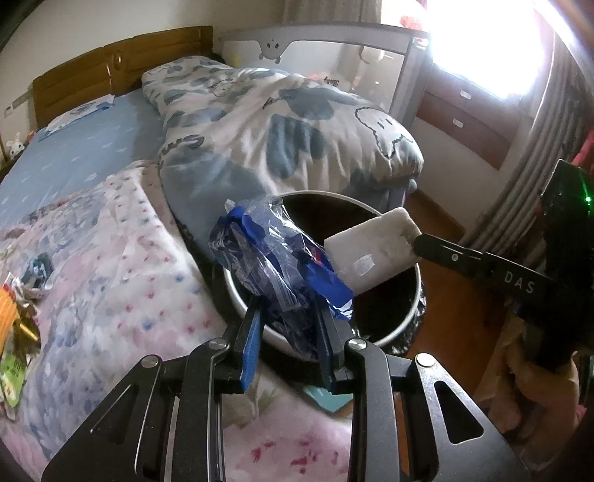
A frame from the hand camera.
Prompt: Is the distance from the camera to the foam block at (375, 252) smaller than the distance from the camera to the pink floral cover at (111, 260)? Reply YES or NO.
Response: YES

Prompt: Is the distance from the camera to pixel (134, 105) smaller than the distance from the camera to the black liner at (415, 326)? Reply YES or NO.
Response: NO

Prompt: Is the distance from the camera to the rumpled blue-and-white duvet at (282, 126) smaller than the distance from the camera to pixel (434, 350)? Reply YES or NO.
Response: YES

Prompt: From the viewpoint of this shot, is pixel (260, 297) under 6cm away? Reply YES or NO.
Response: NO

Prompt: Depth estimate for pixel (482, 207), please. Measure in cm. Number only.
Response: 102.4

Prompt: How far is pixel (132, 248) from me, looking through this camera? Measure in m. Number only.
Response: 0.220

